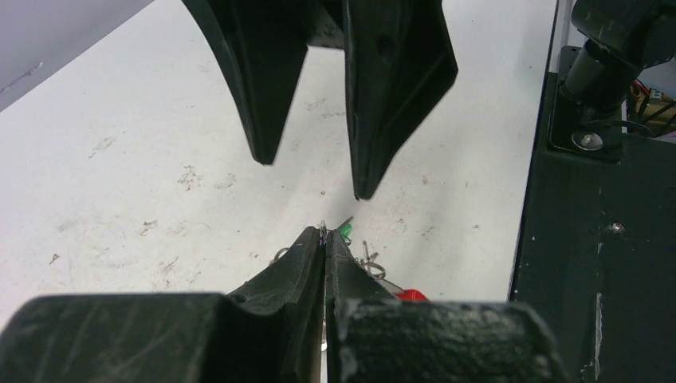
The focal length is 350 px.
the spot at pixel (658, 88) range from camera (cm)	42.0
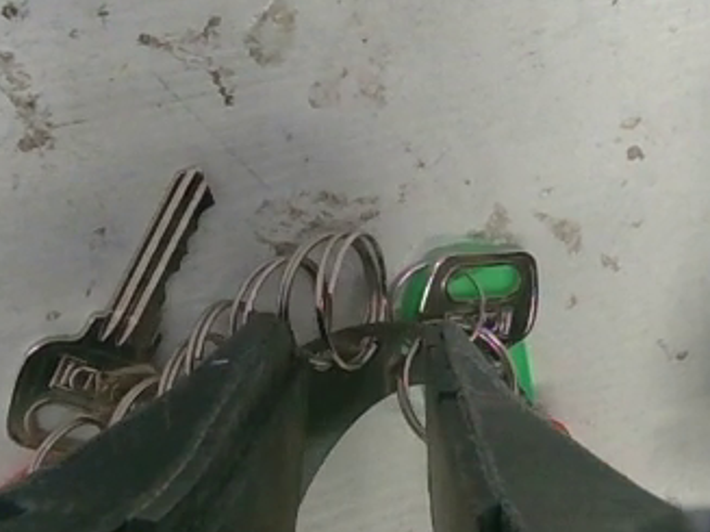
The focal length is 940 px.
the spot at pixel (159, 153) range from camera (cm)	14.9
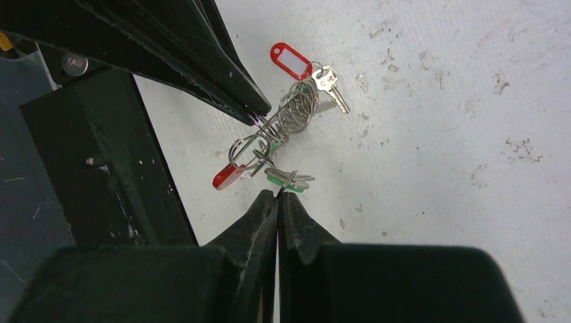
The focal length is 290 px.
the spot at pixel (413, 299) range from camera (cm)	3.0
